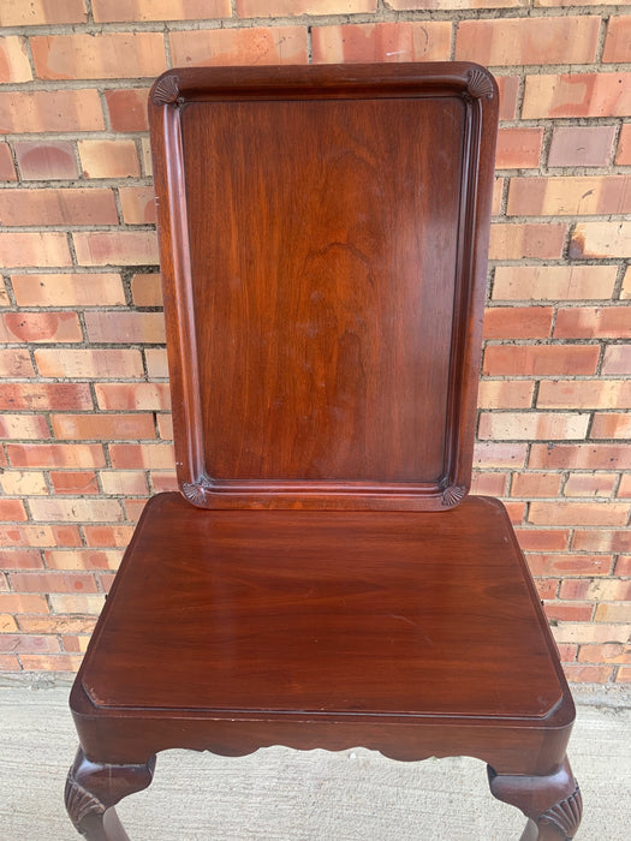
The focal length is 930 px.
the carved cabriole leg at pixel column 102, row 795, width
Roughly is fine.

Just about 0.1 meters.

Guess the length of the brick at pixel column 528, row 41. Roughly is fine.

It measures roughly 0.2 meters.

Guess how far the carved cabriole leg at pixel column 102, row 795 is from the lens. Roughly is fine.

It's about 1.2 meters away.

